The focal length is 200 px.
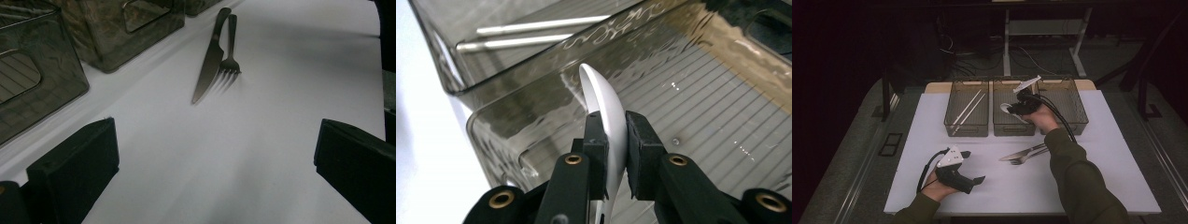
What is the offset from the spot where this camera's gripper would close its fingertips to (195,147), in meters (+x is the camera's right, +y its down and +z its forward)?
(-0.012, 0.022, 0.054)

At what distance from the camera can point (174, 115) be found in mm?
189

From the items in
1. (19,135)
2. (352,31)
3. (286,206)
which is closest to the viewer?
(286,206)

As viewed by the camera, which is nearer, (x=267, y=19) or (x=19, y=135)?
(x=19, y=135)

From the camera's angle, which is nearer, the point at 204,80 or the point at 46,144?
the point at 46,144

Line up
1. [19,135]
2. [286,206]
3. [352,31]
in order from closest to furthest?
1. [286,206]
2. [19,135]
3. [352,31]

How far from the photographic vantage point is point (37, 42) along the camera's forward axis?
0.144 meters

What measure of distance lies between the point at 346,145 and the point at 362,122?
17.0cm

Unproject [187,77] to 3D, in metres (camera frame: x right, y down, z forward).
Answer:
(-0.012, -0.038, 0.226)

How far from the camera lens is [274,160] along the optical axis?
0.165m

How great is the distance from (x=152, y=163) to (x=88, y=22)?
13.5 centimetres

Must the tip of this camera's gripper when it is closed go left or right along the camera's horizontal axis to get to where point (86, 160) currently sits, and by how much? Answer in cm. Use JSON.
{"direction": "left", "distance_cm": 4.9}

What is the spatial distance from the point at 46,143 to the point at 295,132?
21.1cm

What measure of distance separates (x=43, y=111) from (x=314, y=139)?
0.780 ft

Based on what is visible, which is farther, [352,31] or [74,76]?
[352,31]

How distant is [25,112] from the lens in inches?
6.26

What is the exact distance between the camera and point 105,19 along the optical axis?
0.610 ft

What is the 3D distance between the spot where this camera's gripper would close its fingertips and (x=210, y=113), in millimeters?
81

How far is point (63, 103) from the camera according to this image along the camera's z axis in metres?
0.183

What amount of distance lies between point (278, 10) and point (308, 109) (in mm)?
248

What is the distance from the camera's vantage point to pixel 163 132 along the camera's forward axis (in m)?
0.176

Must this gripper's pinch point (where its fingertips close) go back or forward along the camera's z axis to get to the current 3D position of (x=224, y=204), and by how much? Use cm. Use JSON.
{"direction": "forward", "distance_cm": 2.6}

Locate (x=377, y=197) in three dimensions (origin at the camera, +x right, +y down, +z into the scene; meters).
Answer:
(0.054, 0.026, 0.061)

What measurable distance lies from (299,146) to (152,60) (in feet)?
0.595

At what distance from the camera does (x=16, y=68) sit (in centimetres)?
21.0

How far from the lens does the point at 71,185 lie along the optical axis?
64 mm

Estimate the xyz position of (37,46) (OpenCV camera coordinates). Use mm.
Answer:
(-116, -48, 145)
